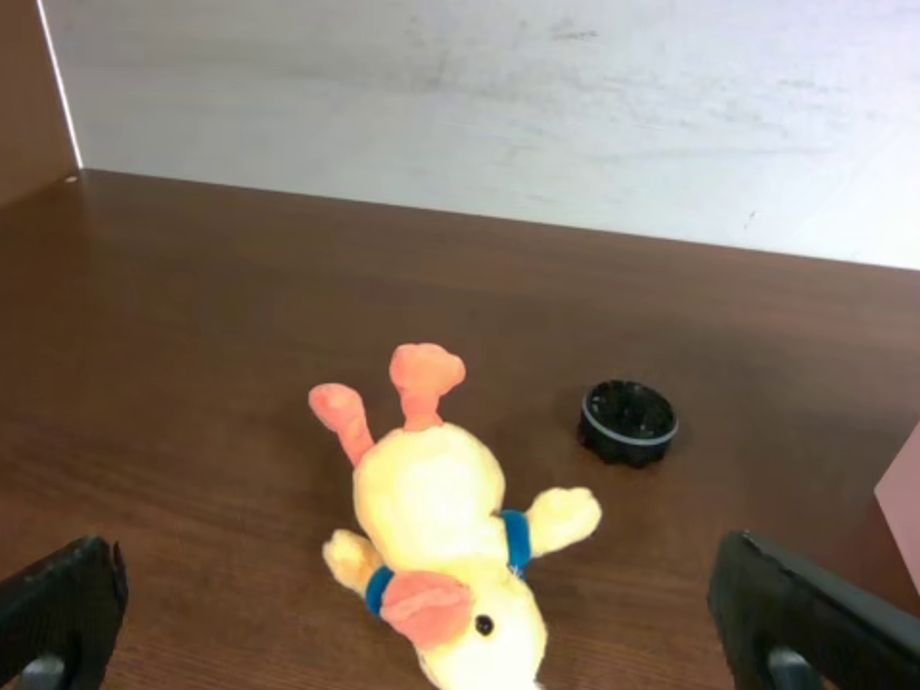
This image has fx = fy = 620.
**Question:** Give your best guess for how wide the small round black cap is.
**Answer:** 50 mm

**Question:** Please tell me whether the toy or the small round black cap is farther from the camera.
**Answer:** The small round black cap

